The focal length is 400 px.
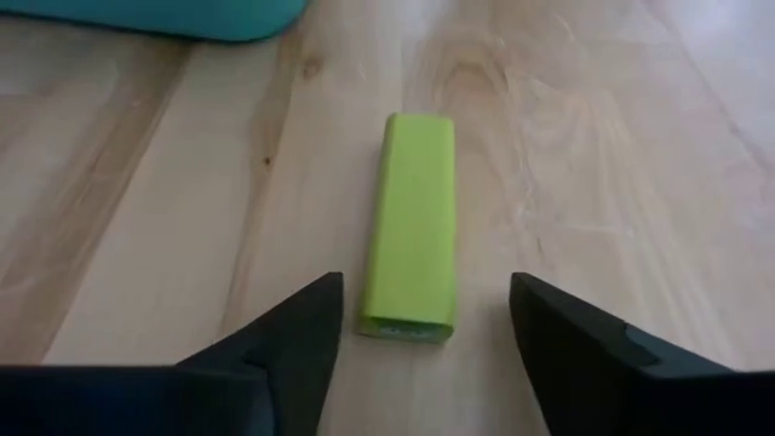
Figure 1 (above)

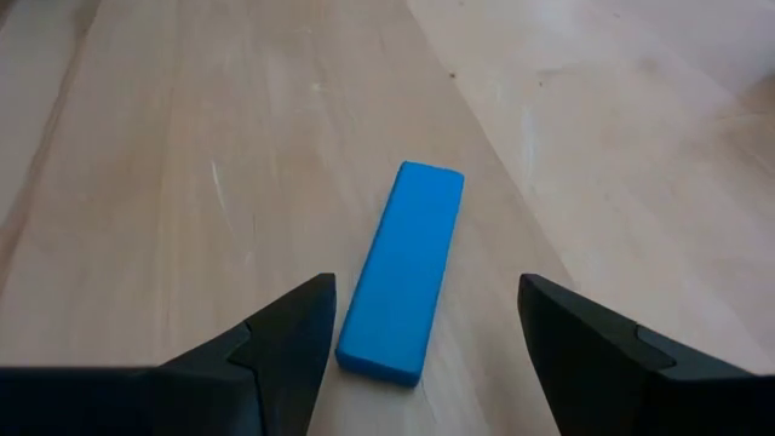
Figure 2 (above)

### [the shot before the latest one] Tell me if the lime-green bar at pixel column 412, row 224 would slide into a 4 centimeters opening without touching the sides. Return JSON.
{"value": true}

